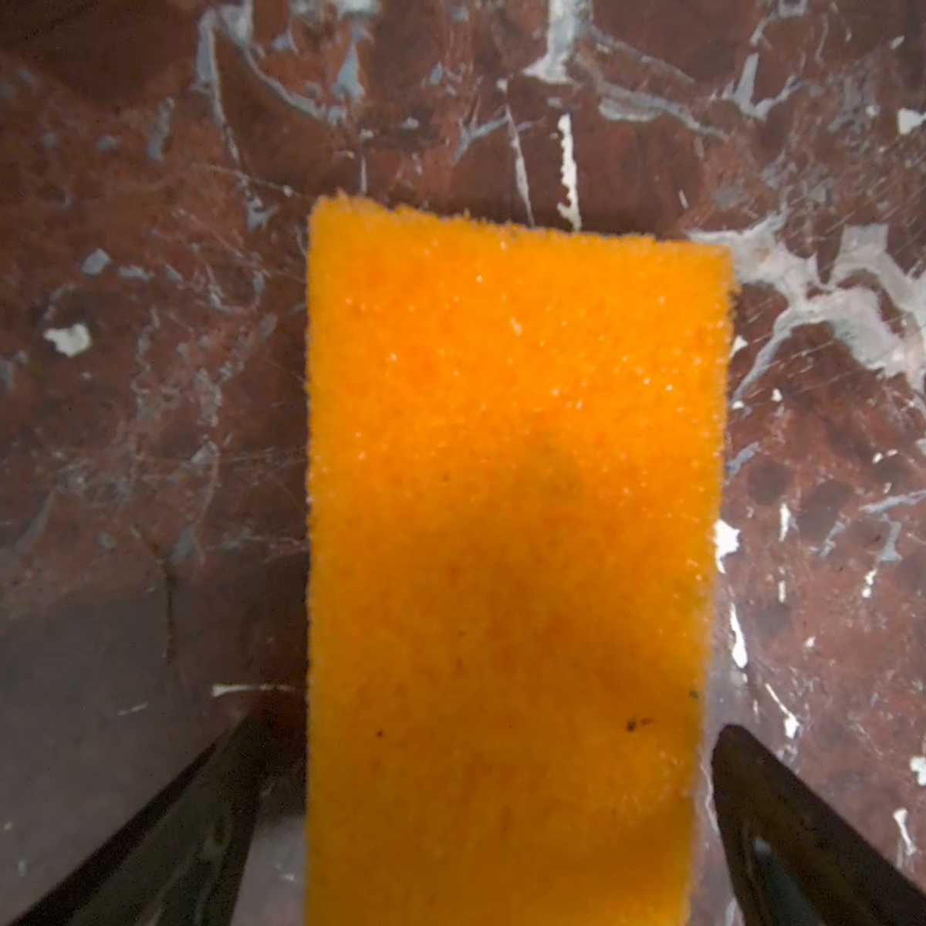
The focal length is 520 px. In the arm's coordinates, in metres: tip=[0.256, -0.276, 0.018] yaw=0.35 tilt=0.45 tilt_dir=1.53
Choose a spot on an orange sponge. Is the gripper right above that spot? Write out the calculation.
Orange sponge: at (517, 481)
Spot straight below the gripper: (480, 761)
Gap right in the picture ≈ 0.004 m
Gap up in the picture ≈ 0.049 m
Picture right, in the arm's axes = (cos(yaw), sin(yaw)) = (cos(0.35), sin(0.35)) = (0.939, 0.343)
Picture up, in the arm's axes = (-sin(yaw), cos(yaw)) = (-0.343, 0.939)
Move = gap right × picture right + gap up × picture up = 0.004 × (0.939, 0.343) + 0.049 × (-0.343, 0.939) = (-0.013, 0.047) m
New position = tip + move = (0.256, -0.276) + (-0.013, 0.047) = (0.243, -0.229) m
Distance to move = √((-0.013)² + 0.047²) = 0.049 m
Lined up (within 0.02 m)? 0.049 ≥ 0.02, so no
